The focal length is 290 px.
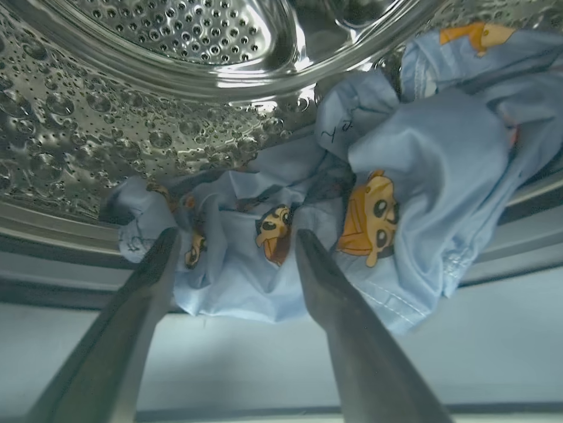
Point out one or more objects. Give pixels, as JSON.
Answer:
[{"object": "steel drum", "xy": [50, 87]}]

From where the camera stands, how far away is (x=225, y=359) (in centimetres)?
17.7

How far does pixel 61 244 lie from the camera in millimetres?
155

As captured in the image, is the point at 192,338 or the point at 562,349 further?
the point at 192,338

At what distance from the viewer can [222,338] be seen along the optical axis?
0.180 metres

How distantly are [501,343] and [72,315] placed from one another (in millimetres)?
213

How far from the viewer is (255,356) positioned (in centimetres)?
18.0

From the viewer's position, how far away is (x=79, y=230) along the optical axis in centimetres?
16.2

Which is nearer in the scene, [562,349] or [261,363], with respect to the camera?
[562,349]

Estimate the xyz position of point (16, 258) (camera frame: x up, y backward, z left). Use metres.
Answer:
(-0.025, -0.135, 0.141)

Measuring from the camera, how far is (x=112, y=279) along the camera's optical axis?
0.169m

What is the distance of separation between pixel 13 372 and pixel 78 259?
6.2 centimetres

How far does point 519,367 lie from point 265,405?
0.418ft

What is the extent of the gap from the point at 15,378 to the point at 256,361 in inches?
4.94

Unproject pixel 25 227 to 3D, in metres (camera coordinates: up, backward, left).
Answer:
(-0.009, -0.144, 0.144)

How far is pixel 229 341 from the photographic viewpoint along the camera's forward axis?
0.181 metres

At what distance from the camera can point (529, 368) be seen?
0.416 feet

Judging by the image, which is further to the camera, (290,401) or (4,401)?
(290,401)
